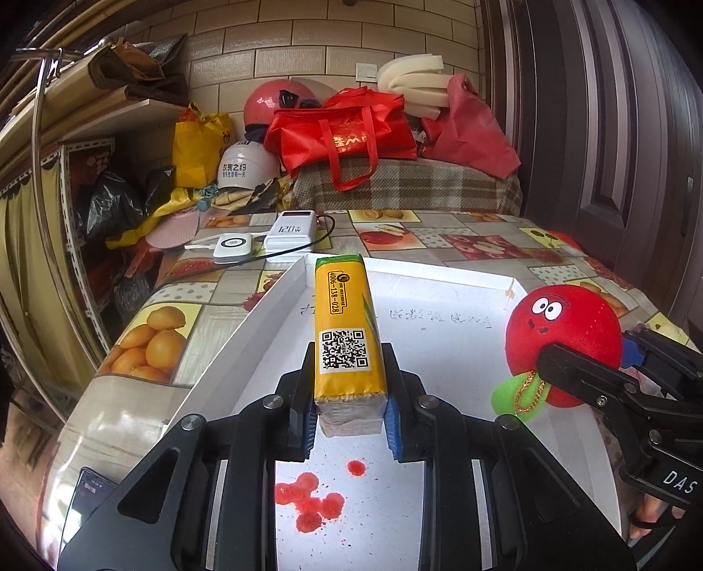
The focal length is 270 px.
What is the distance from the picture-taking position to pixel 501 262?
404mm

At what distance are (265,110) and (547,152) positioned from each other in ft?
3.099

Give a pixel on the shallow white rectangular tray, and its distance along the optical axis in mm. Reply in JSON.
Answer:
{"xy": [440, 308], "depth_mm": 282}

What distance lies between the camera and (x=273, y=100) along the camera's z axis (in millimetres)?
643

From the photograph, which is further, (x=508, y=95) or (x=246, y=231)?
(x=508, y=95)

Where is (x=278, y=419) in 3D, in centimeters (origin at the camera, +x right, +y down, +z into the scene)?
(-2.1, 4.0, 7.3)

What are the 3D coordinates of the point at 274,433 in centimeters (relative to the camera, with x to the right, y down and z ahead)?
(-2.2, 4.3, 7.0)

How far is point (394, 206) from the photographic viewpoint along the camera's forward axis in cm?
74.6

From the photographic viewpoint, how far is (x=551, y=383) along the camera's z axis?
0.088m

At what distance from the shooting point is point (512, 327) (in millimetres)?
115

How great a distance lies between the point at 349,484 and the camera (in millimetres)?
124

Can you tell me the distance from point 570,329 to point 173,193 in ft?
3.067

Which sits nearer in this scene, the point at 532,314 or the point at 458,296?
the point at 532,314

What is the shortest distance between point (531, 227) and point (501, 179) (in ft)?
0.627

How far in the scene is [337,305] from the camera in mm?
105

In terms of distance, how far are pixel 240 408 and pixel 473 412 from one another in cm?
16.6

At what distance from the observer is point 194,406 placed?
0.130 meters

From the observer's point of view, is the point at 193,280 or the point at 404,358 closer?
the point at 404,358
